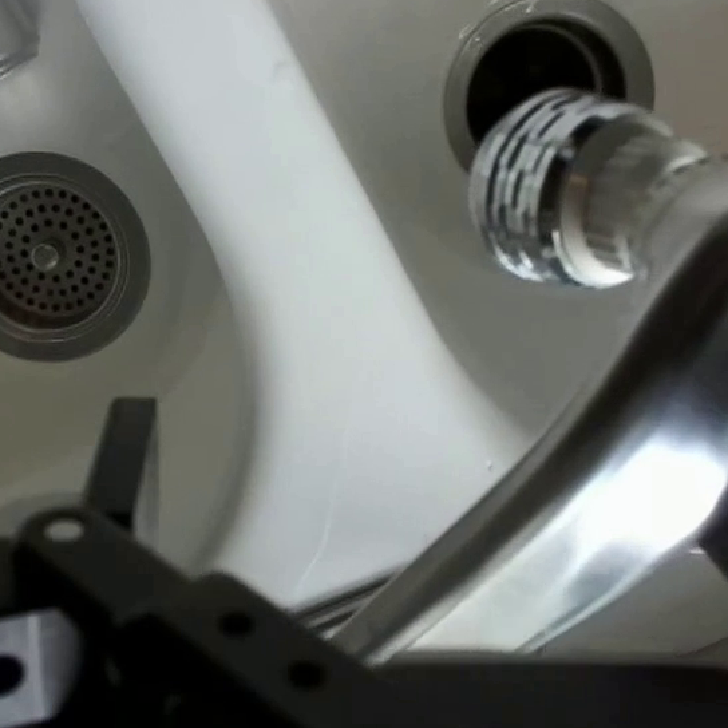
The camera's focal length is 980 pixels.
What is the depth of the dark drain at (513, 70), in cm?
52.9
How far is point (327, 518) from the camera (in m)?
0.34
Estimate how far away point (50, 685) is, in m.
0.12
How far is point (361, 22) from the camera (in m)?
0.53
